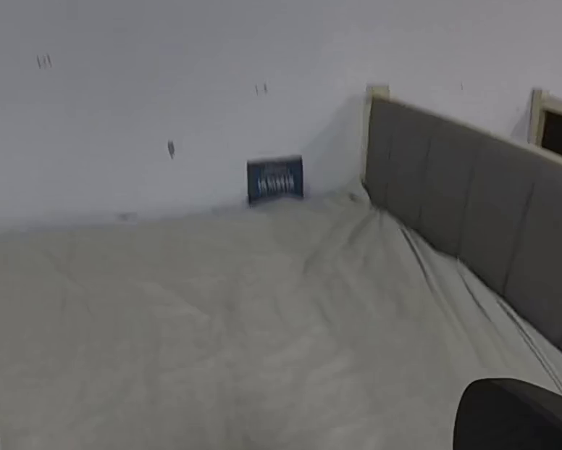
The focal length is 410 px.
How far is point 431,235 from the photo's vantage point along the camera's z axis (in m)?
0.910

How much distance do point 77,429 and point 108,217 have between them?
0.784 meters

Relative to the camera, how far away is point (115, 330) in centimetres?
67.7

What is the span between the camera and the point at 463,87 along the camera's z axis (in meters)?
1.330

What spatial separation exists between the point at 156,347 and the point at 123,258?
0.333 m

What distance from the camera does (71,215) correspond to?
1122mm

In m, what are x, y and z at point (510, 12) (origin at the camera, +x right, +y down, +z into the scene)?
(0.889, -0.760, 1.263)

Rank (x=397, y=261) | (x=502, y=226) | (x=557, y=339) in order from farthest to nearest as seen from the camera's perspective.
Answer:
(x=397, y=261) → (x=502, y=226) → (x=557, y=339)

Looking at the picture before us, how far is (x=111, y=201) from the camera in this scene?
3.749 ft

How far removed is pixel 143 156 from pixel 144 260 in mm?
361

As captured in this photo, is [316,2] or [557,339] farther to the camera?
[316,2]

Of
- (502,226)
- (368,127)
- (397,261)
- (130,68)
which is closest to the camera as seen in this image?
(502,226)

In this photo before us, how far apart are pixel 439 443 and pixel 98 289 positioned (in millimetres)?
680

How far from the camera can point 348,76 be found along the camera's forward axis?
1196 millimetres

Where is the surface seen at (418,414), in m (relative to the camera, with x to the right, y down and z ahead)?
(0.199, 0.268, 0.529)

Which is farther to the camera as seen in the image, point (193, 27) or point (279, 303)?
point (193, 27)

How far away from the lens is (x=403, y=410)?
0.539 meters

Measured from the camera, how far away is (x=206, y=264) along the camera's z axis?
893 millimetres

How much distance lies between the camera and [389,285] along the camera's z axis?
805 millimetres

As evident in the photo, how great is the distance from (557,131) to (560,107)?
0.315 ft

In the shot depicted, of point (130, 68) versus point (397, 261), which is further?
point (130, 68)

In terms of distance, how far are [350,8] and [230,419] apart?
1114 mm

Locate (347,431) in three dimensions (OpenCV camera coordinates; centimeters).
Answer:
(9.6, 27.9, 51.4)
